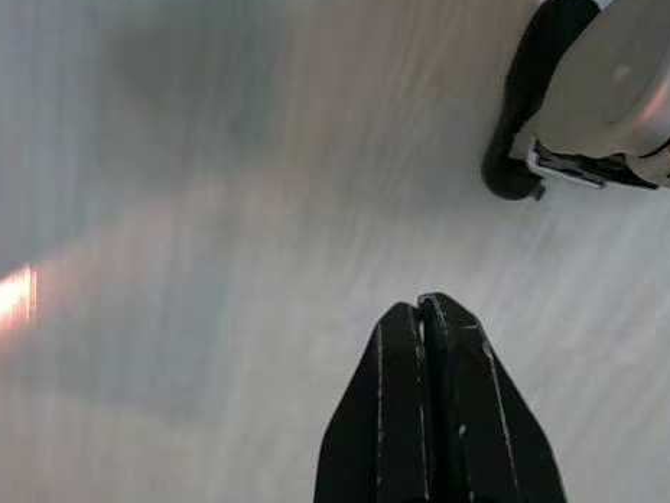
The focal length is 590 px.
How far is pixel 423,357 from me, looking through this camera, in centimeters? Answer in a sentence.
Seen from the camera, pixel 423,357 lies at a depth of 8.3 cm.
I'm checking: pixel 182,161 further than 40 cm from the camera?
Yes
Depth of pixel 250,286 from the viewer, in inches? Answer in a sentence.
Measured from the camera, pixel 250,286 is 27.0 in away.
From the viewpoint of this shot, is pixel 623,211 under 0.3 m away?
No
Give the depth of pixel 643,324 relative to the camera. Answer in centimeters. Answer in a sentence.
From where the picture was taken, pixel 643,324 is about 64.0 cm away.
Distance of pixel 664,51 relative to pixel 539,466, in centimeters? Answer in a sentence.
Pixel 539,466 and pixel 664,51 are 19.9 cm apart.
